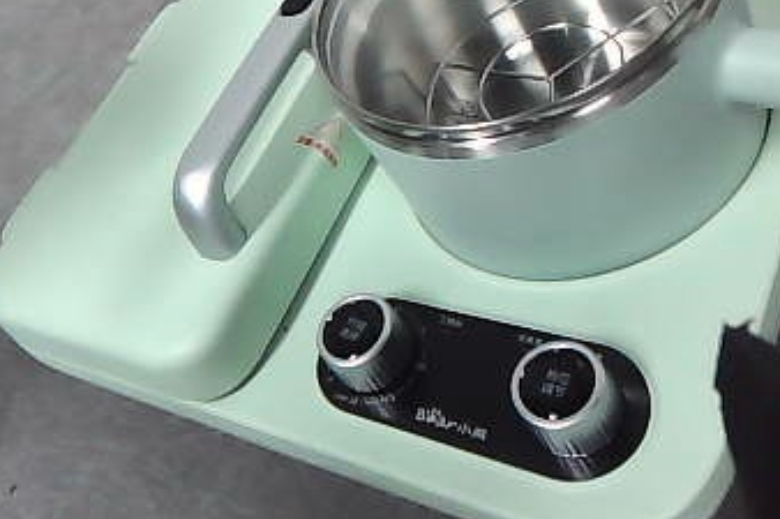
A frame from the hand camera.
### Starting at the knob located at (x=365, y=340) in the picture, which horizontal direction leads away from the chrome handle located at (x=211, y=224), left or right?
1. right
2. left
1

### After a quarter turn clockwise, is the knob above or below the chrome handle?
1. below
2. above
1

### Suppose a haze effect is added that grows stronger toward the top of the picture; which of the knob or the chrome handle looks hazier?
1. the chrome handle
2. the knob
1

